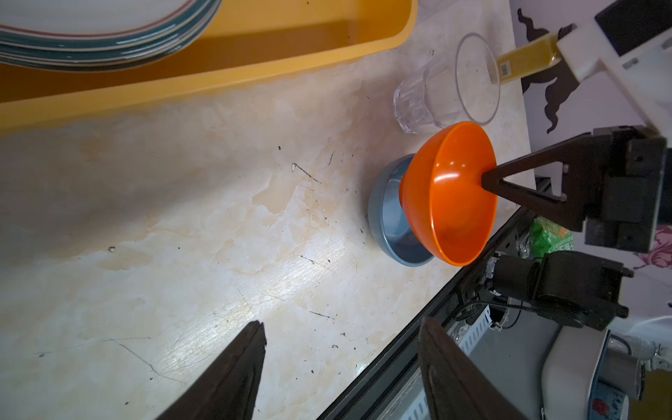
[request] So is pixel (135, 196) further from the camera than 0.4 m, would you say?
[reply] nope
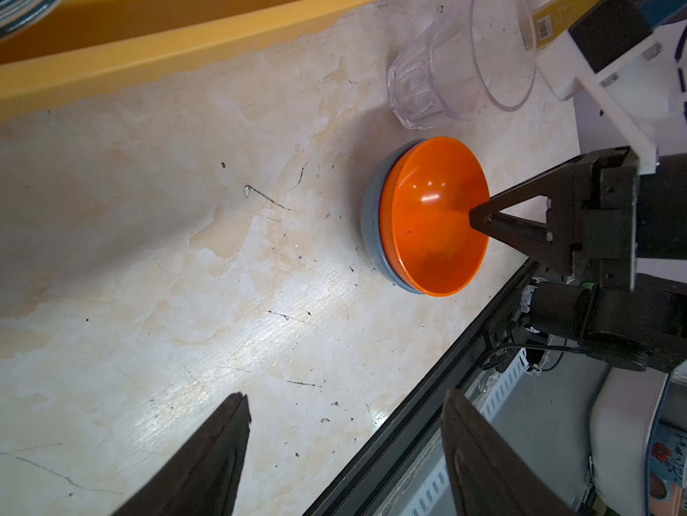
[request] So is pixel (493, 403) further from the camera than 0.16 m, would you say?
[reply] yep
